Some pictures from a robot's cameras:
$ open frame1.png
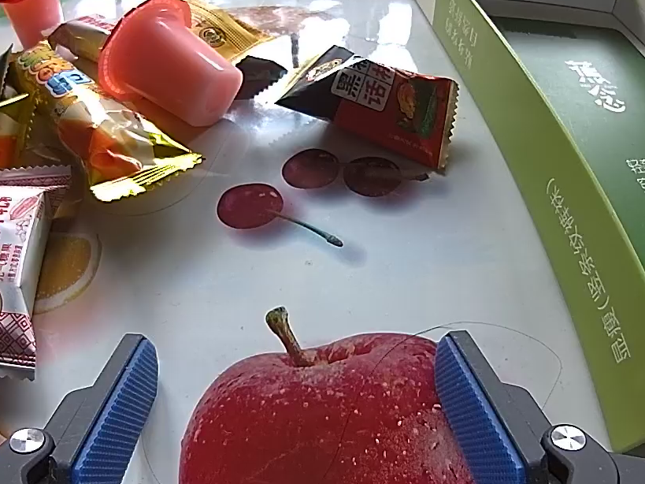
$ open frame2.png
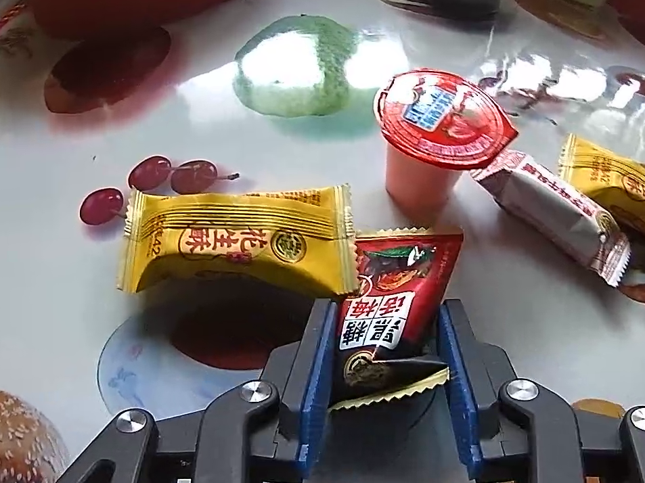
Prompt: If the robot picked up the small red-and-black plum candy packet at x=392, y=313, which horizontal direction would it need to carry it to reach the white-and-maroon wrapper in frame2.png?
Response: right

